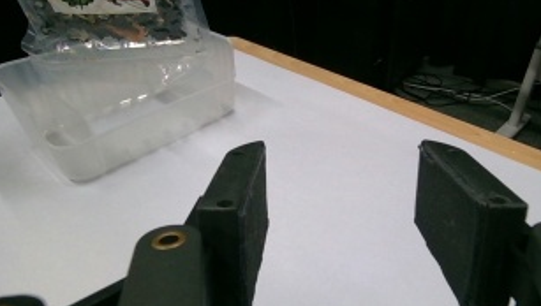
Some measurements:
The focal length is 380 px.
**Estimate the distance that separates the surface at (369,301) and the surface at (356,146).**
0.199 meters

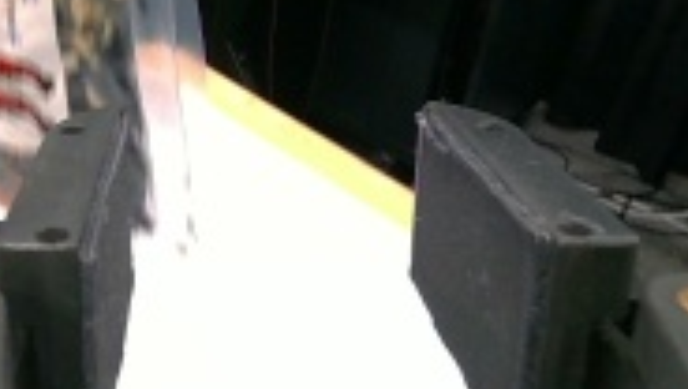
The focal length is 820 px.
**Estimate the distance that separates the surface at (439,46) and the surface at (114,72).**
1.555 meters

